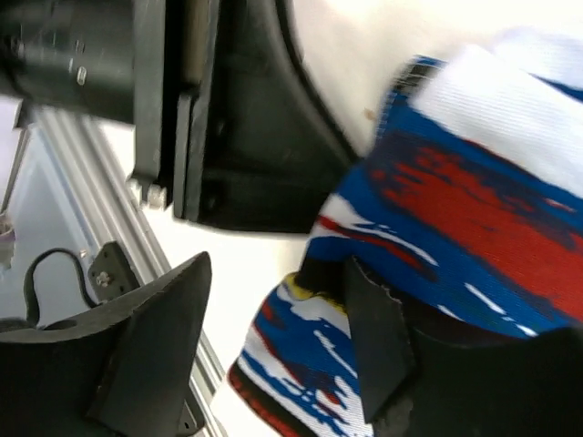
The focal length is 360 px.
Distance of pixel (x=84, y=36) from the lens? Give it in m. The camera sees pixel (x=84, y=36) at a depth of 0.123 m.
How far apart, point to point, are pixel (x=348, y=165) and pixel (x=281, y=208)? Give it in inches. The real-world distance between pixel (x=348, y=165) and pixel (x=281, y=208) is approximately 1.3 in.
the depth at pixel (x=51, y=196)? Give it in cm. The z-distance from the camera to pixel (x=51, y=196) is 43.7 cm.
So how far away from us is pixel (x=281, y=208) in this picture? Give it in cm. The depth of pixel (x=281, y=208) is 14.5 cm.
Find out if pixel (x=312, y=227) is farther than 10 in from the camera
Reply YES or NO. NO
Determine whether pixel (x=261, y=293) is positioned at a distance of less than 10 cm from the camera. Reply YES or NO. NO
